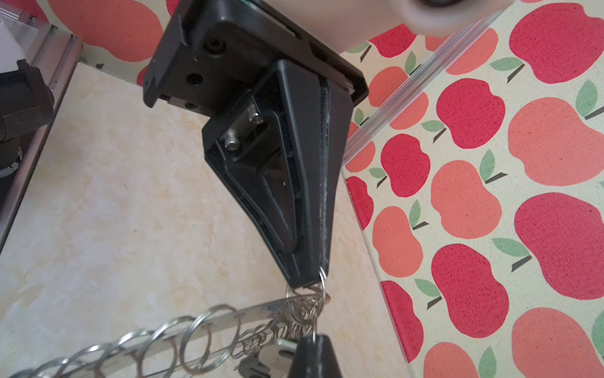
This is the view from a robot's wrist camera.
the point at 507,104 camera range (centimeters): 64.3
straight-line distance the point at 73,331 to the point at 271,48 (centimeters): 40.1
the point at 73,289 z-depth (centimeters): 36.8
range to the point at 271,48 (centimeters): 11.0
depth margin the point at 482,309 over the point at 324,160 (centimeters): 47.9
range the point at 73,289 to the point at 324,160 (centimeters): 40.1
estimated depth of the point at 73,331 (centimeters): 34.7
